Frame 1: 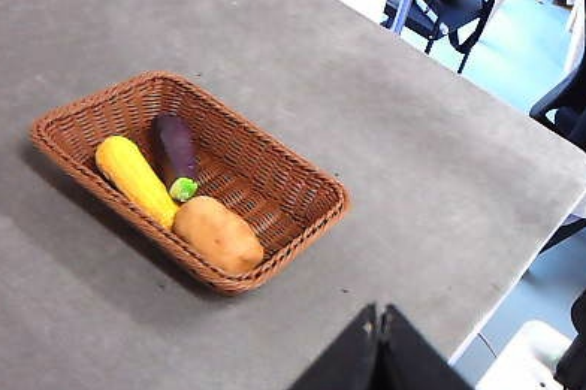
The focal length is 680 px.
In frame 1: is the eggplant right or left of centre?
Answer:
Left.
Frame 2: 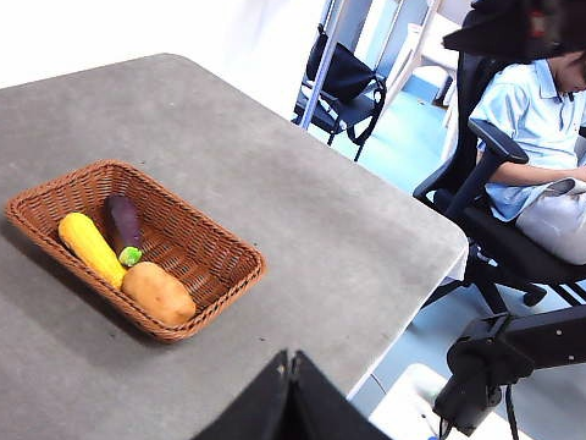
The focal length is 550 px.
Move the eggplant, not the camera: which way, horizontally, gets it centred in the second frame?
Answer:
Right.
